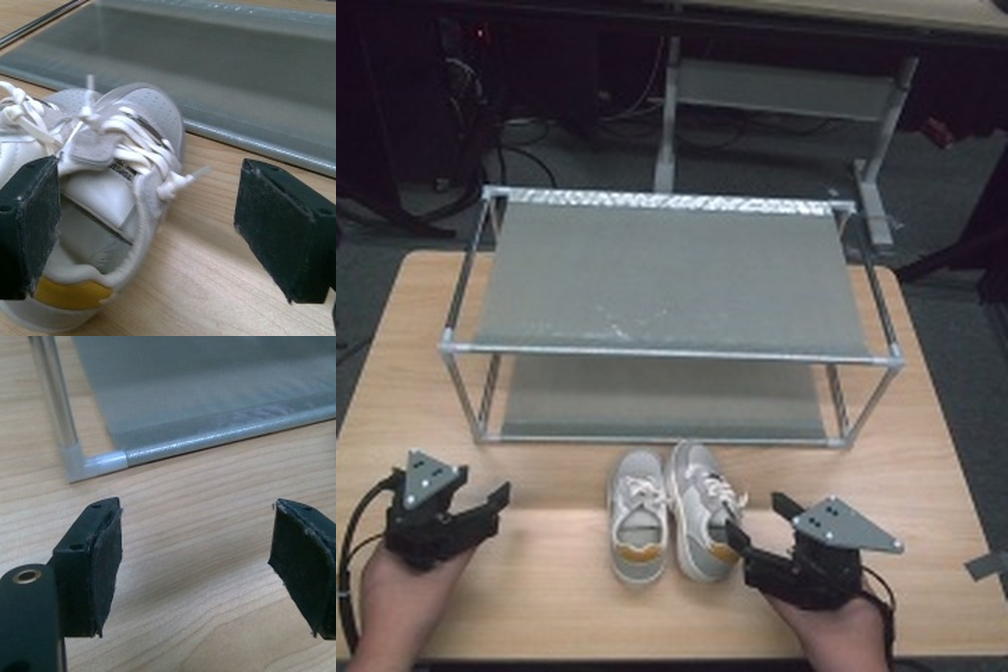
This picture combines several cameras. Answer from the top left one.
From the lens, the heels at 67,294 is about 121 mm away.
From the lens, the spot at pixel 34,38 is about 371 mm away.
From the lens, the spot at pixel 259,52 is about 335 mm away.
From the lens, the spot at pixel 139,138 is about 151 mm away.
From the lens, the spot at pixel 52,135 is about 170 mm away.
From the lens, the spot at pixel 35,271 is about 74 mm away.
